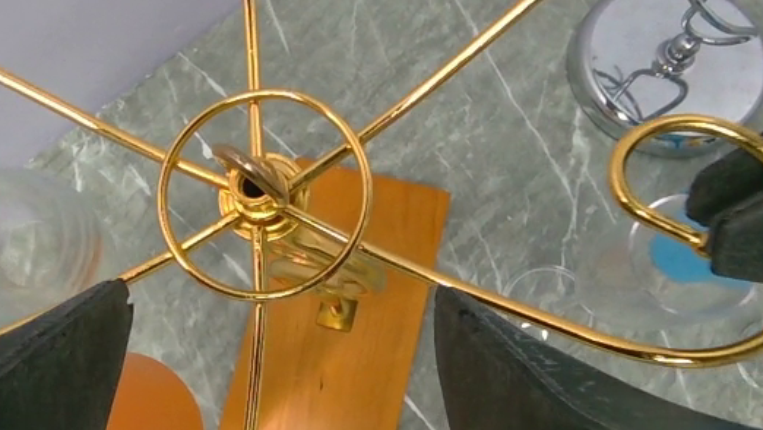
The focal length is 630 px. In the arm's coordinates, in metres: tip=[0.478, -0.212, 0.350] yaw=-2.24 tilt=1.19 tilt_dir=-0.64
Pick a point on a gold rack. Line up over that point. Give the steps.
Gold rack: at (265, 211)
Going straight down, the gripper lands at: (327, 380)
Error right in the image ≈ -0.005 m
Error up in the image ≈ 0.026 m
Image right, in the arm's axes = (cos(yaw), sin(yaw)) = (cos(-2.24), sin(-2.24)) = (-0.620, -0.784)
Image up, in the arm's axes = (-sin(yaw), cos(yaw)) = (0.784, -0.620)
Move = error right · image right + error up · image up = -0.005 · (-0.620, -0.784) + 0.026 · (0.784, -0.620) = (0.023, -0.012) m
Goal = tip + move = (0.478, -0.212) + (0.023, -0.012) = (0.501, -0.224) m
Length of the move = √(0.023² + (-0.012)²) = 0.026 m
Lined up before the move (within 0.02 m)? 0.026 ≥ 0.02, so no
